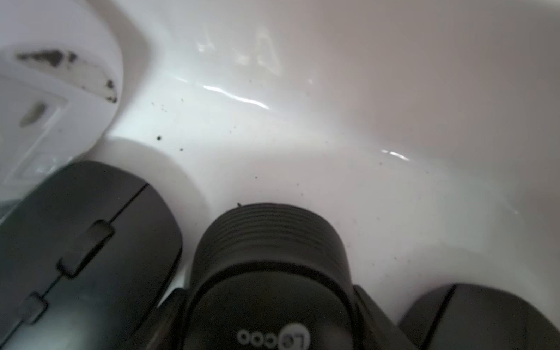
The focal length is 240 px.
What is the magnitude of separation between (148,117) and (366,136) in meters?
0.09

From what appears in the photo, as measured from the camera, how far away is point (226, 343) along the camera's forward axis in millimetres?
66

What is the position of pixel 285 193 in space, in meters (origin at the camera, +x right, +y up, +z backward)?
(0.002, -0.007, -0.099)

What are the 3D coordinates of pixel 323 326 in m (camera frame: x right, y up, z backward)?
(0.012, -0.039, -0.068)

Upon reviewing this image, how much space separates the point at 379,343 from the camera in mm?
71

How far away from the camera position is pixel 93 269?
69 mm

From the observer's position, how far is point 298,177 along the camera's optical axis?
0.10 metres

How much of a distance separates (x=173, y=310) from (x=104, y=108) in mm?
69

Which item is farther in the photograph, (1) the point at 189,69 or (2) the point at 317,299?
(1) the point at 189,69

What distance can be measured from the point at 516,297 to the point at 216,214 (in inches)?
4.24

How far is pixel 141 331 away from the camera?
70 mm

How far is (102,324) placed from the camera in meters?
0.07

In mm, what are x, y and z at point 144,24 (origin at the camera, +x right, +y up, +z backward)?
(-44, 46, -73)

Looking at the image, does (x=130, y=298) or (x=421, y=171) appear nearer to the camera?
(x=130, y=298)

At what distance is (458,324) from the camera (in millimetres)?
84

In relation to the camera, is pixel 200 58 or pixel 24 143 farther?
pixel 200 58

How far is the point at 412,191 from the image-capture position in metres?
0.10

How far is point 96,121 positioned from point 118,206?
30 mm

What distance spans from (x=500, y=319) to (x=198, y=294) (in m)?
0.10

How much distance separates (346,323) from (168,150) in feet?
0.28

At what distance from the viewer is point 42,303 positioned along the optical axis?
66 mm
